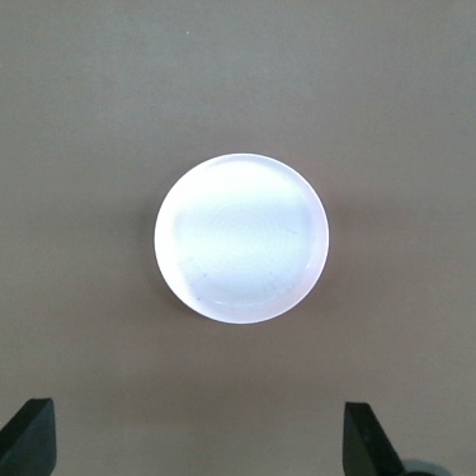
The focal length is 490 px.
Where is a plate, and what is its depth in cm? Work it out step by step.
Location: (240, 227)
Edge pixels: (155, 238), (328, 238)
Span in the image = 328 - 155 = 173 px
Physical span ≈ 18.5 cm
Distance from the camera = focal length × physical span / span in the image = 490 × 18.5 / 173 = 52.4 cm
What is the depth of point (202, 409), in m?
0.584
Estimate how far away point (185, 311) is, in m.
0.557
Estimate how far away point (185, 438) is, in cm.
59.2
